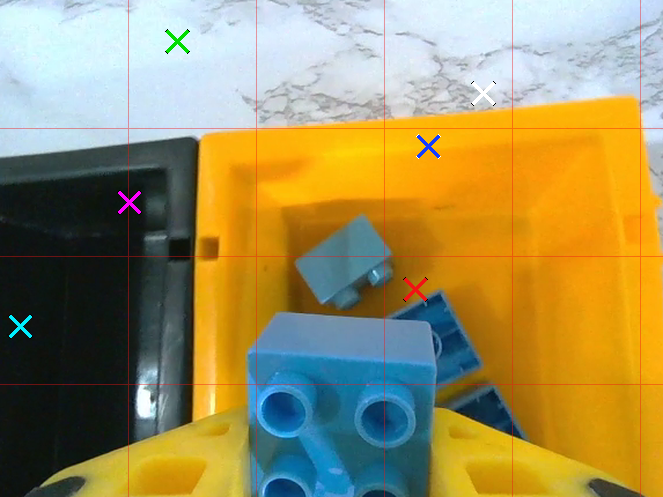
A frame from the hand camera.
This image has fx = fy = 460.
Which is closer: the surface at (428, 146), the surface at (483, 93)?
the surface at (428, 146)
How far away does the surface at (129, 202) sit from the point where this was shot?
17 cm
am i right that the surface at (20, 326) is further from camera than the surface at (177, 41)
no
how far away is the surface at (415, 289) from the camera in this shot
19 cm
